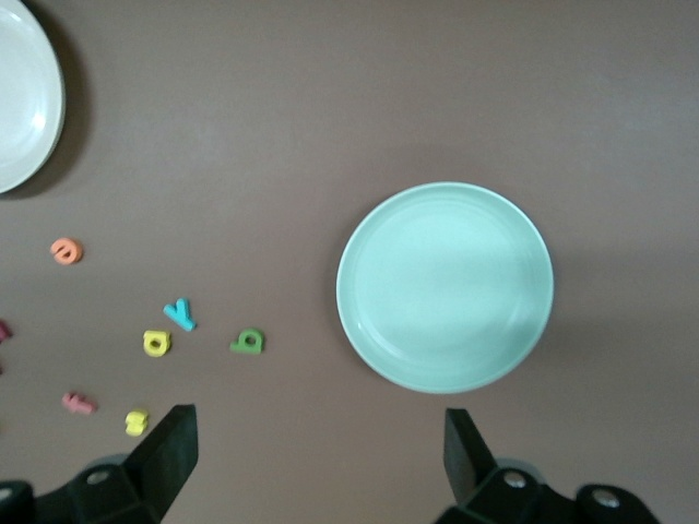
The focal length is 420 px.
What do the fingertips have to move, sideways, up/down and forward/back, to reach the mint green plate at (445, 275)?
Answer:
Right 10.3cm, up 2.0cm, forward 24.8cm
